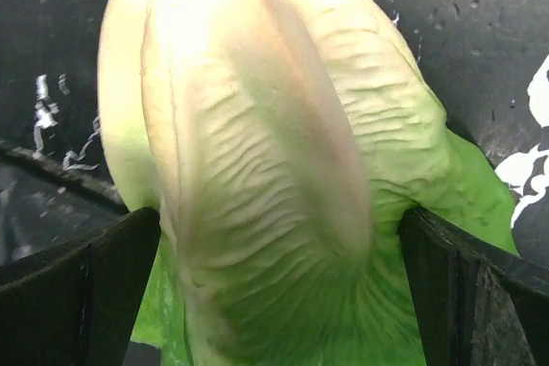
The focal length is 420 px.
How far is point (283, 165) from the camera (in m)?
0.127
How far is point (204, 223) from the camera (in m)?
0.128
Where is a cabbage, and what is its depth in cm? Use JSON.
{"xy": [276, 138], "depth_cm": 12.5}
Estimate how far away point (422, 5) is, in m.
0.151
